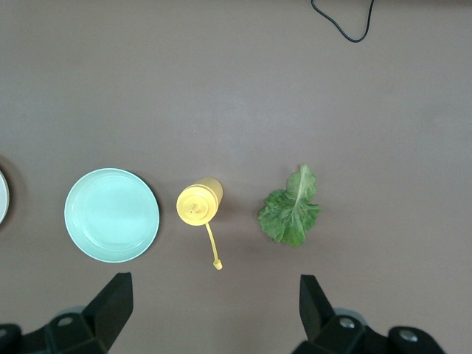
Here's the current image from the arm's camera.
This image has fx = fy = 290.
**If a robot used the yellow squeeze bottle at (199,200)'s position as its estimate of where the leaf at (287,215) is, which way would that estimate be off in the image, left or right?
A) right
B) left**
B)

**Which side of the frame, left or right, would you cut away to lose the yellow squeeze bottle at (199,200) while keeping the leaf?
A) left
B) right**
A)

